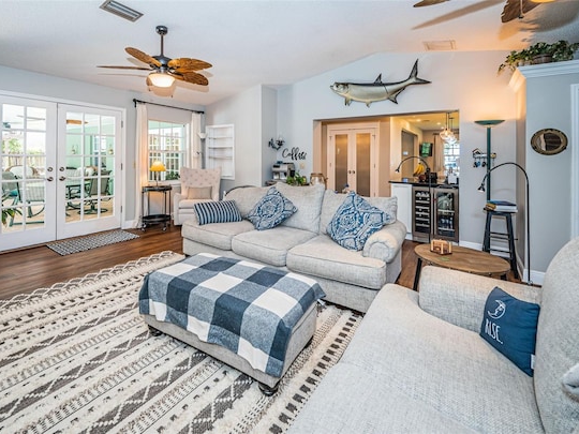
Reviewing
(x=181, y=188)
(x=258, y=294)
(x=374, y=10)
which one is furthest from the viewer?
(x=181, y=188)

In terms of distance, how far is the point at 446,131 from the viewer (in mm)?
6842

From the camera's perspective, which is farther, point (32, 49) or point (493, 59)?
point (493, 59)

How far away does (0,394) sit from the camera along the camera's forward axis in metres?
1.59

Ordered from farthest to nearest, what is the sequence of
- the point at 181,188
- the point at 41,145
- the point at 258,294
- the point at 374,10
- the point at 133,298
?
the point at 181,188 > the point at 41,145 > the point at 374,10 > the point at 133,298 > the point at 258,294

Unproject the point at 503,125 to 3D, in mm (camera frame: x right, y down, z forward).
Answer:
(2870, -1230, 4499)

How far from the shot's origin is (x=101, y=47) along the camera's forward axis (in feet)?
11.9

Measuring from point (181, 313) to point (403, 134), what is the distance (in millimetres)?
8090

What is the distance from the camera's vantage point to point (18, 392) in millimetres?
1615

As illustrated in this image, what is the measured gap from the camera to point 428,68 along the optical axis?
4.90m

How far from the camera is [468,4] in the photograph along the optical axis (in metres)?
3.16

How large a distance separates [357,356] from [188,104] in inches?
258

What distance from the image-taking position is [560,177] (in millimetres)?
3357

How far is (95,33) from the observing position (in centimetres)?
327

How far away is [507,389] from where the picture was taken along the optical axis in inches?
46.2

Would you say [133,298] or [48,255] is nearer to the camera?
[133,298]

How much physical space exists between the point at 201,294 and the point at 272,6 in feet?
9.65

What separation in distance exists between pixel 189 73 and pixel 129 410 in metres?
3.34

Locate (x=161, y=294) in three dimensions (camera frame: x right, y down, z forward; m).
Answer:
(-0.84, 0.50, 2.02)

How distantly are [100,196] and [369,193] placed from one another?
18.8ft

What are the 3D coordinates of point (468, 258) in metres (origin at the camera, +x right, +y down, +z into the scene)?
(1.28, 0.30, 2.39)

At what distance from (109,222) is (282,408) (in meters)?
5.09
